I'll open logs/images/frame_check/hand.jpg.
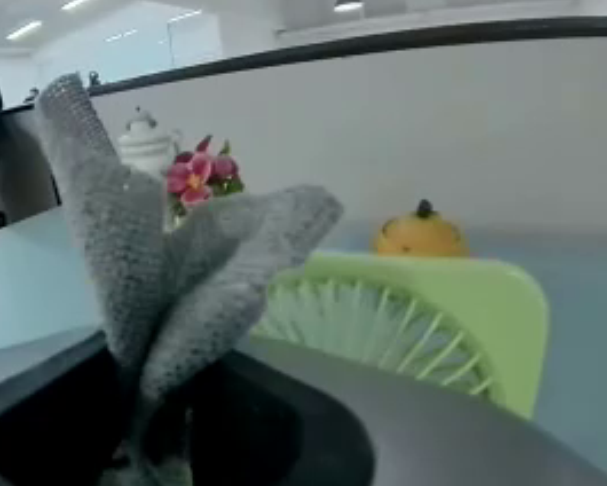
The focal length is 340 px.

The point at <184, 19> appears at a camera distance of 4.3 meters.
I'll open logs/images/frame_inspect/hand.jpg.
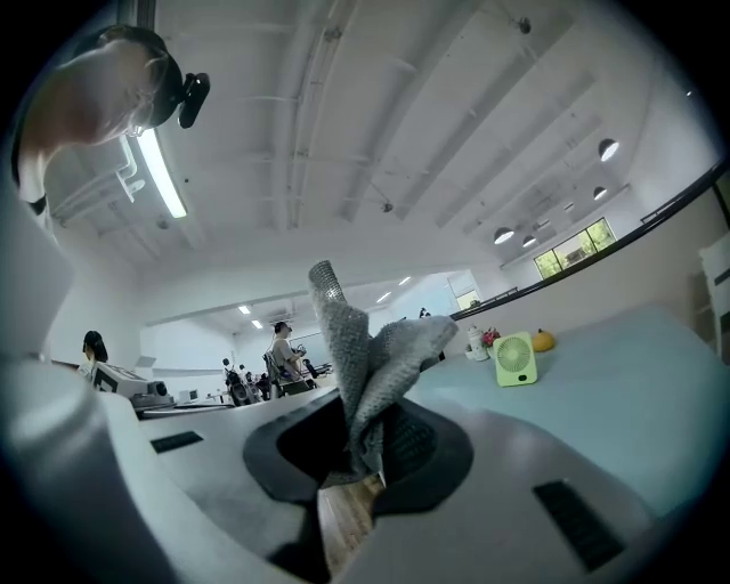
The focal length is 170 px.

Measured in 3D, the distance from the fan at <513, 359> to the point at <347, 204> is 3.4 meters.
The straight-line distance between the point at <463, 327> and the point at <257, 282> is 2.7 meters.
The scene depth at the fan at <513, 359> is 0.4 meters.
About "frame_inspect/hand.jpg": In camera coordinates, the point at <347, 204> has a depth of 3.1 meters.
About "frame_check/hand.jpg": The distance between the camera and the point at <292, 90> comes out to 0.5 meters.
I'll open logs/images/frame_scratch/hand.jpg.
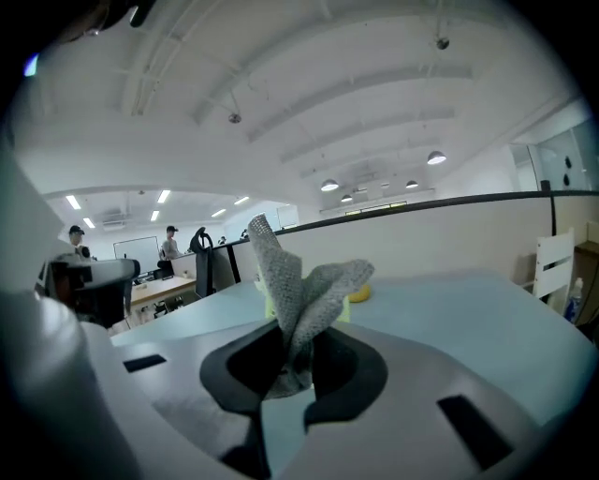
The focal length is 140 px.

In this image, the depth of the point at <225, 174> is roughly 2.5 meters.
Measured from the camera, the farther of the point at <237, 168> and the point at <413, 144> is the point at <413, 144>.
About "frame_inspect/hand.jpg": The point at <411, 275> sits 3.7 meters from the camera.
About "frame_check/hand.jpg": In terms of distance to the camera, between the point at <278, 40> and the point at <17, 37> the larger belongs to the point at <278, 40>.
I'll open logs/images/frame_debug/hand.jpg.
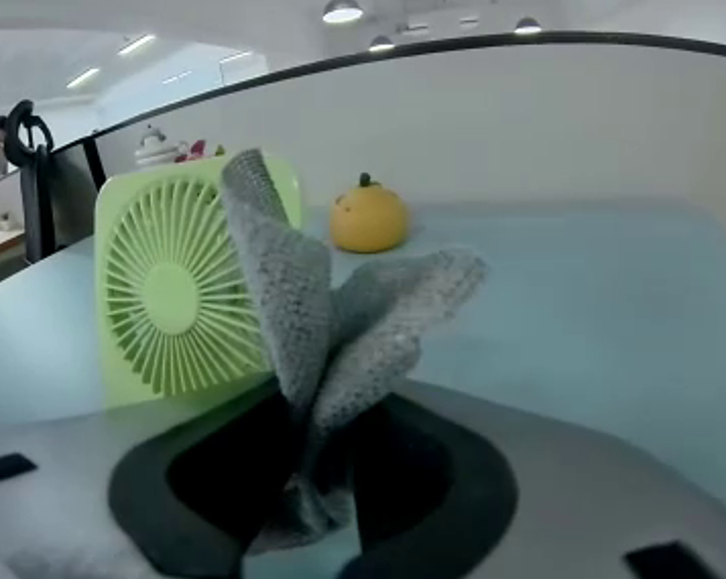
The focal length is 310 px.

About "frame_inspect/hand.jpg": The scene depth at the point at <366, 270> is 3.2 meters.
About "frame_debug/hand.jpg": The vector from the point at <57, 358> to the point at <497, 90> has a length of 0.6 meters.
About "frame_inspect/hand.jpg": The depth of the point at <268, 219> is 2.6 meters.
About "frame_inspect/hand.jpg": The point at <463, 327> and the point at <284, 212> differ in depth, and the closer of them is the point at <463, 327>.
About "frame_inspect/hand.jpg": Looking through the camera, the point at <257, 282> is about 2.4 meters away.
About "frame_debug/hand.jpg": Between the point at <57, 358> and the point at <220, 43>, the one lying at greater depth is the point at <220, 43>.
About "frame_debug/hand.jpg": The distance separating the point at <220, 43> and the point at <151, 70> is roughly 2.6 meters.
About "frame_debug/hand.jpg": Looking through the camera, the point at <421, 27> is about 4.2 meters away.
